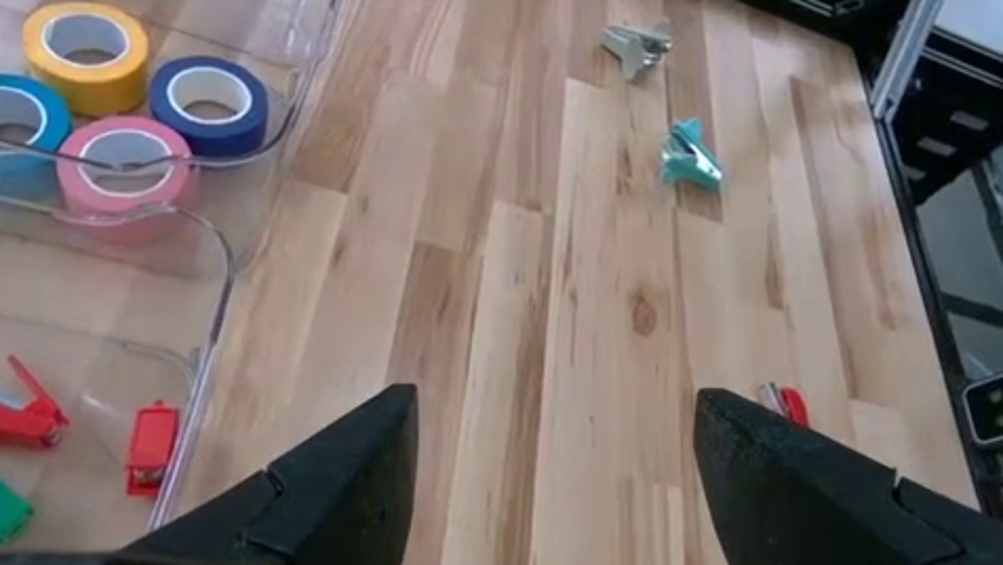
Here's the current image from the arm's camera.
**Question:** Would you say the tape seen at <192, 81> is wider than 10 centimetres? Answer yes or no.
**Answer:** no

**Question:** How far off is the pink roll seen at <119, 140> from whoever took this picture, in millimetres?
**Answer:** About 352 millimetres.

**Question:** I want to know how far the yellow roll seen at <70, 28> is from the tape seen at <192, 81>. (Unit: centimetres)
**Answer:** My estimate is 7.1 centimetres.

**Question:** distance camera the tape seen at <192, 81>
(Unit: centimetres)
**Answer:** That's 38.4 centimetres.

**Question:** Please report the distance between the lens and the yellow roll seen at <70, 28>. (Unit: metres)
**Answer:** 0.375 metres, roughly.

